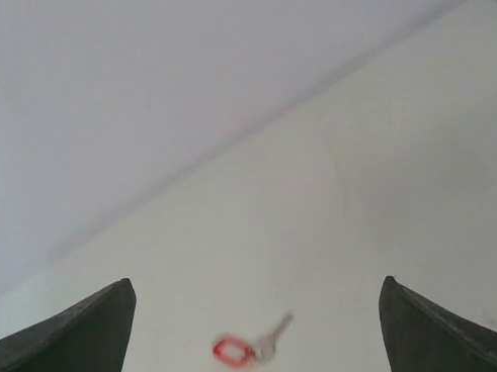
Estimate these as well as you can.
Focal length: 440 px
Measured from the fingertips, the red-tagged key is 0.280 m away.
